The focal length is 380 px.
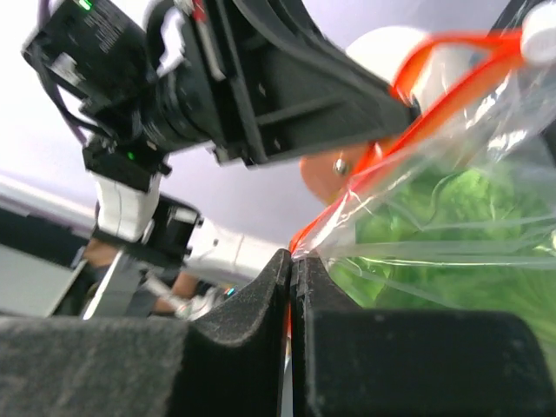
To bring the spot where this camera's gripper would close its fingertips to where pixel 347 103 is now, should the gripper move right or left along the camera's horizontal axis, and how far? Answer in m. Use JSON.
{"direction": "right", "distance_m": 0.028}

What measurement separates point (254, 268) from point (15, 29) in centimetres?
57.6

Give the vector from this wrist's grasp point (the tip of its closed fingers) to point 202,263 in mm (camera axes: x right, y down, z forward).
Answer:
(-110, 59, 391)

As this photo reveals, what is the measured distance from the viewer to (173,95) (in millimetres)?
242

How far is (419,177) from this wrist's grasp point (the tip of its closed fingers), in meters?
0.07

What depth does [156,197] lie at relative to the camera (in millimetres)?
438

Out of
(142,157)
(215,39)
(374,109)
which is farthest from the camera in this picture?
(142,157)

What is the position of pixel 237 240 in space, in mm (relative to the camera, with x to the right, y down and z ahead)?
(-57, 46, 552)

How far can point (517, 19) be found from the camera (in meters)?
0.60

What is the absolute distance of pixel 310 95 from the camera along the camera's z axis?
19.2 cm

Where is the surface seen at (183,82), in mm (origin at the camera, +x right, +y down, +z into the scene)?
(-56, -76, 234)

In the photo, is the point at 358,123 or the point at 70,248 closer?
the point at 358,123

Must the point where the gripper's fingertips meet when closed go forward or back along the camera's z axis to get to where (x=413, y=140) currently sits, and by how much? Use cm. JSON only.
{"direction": "forward", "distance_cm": 2.0}

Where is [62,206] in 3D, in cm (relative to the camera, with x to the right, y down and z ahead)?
(-42.3, -0.4, 78.1)

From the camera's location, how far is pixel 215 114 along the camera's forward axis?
0.682 feet

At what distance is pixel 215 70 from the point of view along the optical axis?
8.02 inches

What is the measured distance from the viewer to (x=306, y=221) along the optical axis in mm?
872

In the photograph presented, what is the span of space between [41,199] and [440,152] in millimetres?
805

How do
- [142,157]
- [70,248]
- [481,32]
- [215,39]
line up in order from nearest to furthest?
[215,39] → [142,157] → [481,32] → [70,248]

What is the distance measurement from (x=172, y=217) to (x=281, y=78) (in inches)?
15.52

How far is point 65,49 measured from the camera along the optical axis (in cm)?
22.5

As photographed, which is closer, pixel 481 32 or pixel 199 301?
pixel 481 32

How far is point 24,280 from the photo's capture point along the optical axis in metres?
3.12

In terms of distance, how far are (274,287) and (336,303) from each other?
0.066 feet

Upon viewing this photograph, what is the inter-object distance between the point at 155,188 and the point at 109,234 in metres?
0.14

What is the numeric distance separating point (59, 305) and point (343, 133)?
358.3 cm

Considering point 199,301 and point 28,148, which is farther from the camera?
point 199,301
